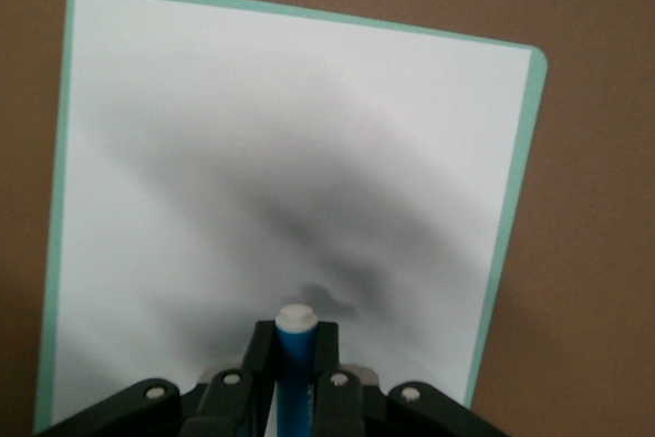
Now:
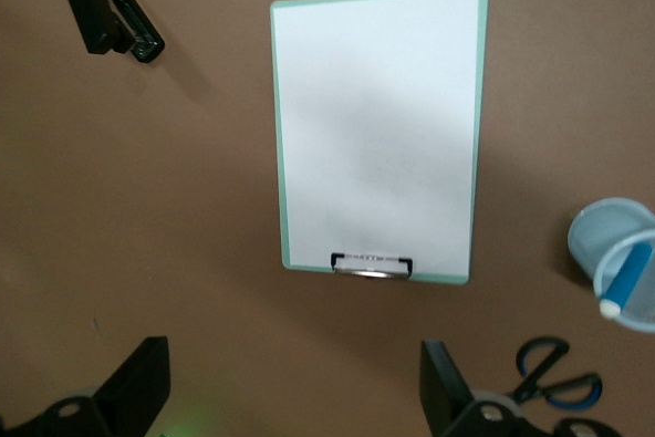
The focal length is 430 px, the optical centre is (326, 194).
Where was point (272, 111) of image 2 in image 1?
[44, 217]
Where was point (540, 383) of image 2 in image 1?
out of view
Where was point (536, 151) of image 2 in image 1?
[587, 387]
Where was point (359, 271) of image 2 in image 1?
out of view
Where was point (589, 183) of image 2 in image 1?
out of view
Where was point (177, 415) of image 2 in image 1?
out of view
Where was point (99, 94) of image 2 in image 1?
out of view
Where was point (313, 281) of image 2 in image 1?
out of view
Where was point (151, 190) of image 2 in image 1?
out of view
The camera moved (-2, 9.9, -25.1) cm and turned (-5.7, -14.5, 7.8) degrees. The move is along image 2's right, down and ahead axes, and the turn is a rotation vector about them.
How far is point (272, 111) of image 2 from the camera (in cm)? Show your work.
Match in image 1: (44, 217)
Lens distortion: small
Without the rotation = (44, 217) rotated by (5.7, 14.5, -7.8) degrees = (183, 201)
Disparity in y = 201 - 111 = 90 px
Pixels from centre = 201 - 194 = 7 px
Depth = (focal length · move down - pixels from centre · move ahead) / disparity = (430 · 9.9 - 7 · (-25.1)) / 90 = (4257 - (-175.7)) / 90 = 4432.7 / 90 = 49.3 cm
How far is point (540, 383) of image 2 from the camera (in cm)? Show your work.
Match in image 1: out of view, so can't triangulate
Depth by eye ≈ 49.0 cm
